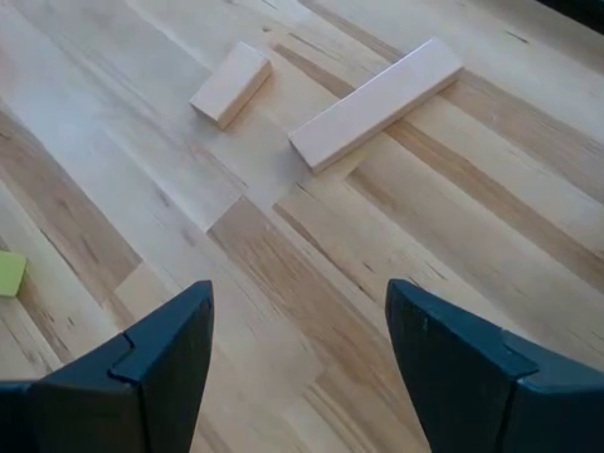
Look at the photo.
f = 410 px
I want to know how far the long tan bar at pixel (374,103) is from the small tan block at pixel (230,86). I need it in m.
approx 0.102 m
What length does the small tan block at pixel (230,86) have? I need it in m.
close to 0.060 m
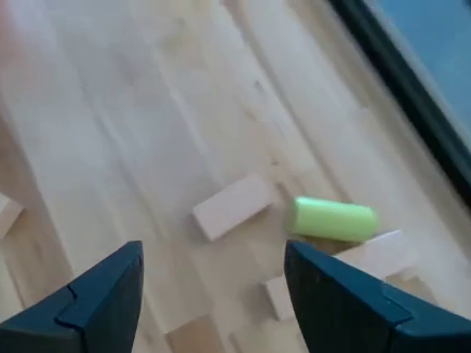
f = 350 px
I want to know how far the green cylinder at pixel (335,219) is from the tan block at pixel (232,207). I need it in m.
approx 0.078 m
What length does the green cylinder at pixel (335,219) have? I need it in m.
close to 0.065 m
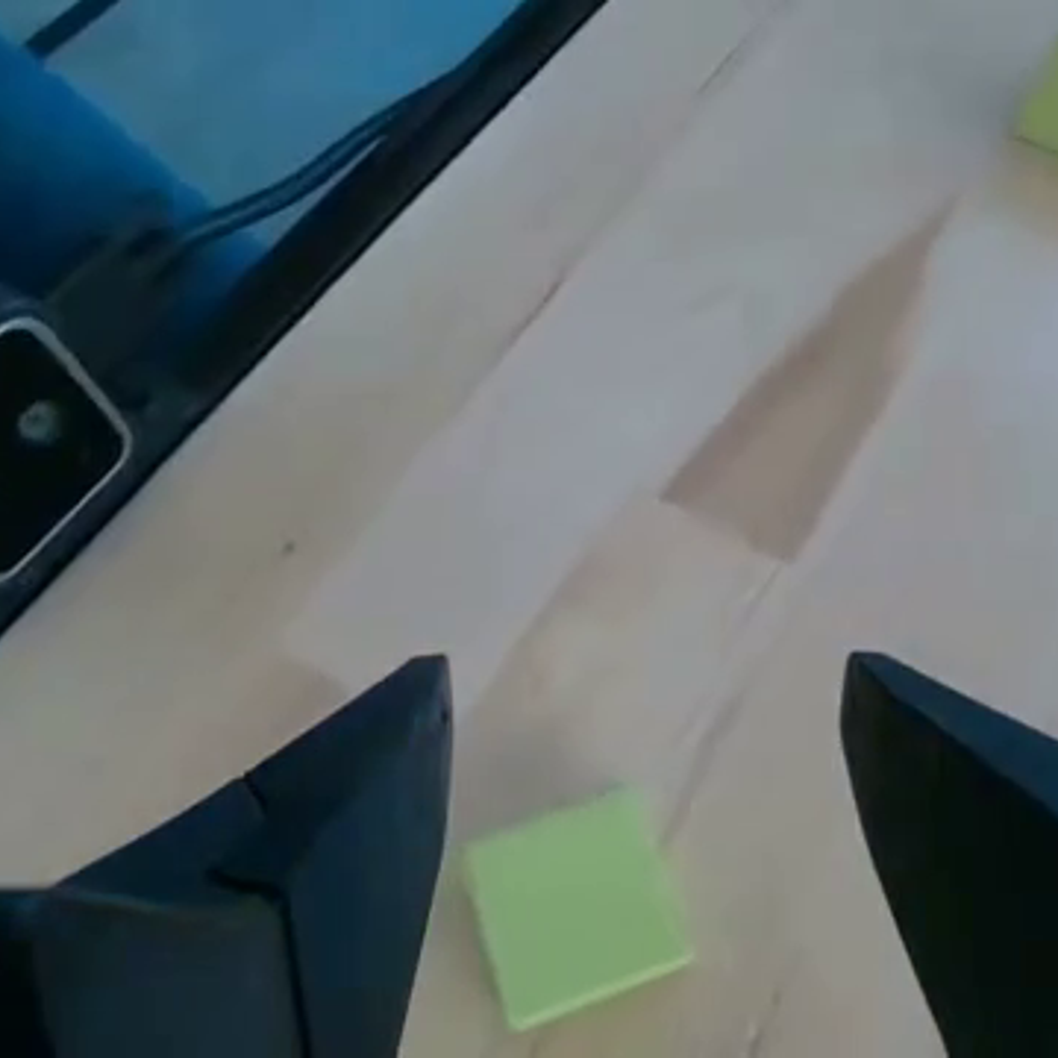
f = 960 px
I want to know how far the light green cube at pixel (574,903) is from the wooden worktop at pixel (991,504). I need it in m.
approx 0.118 m
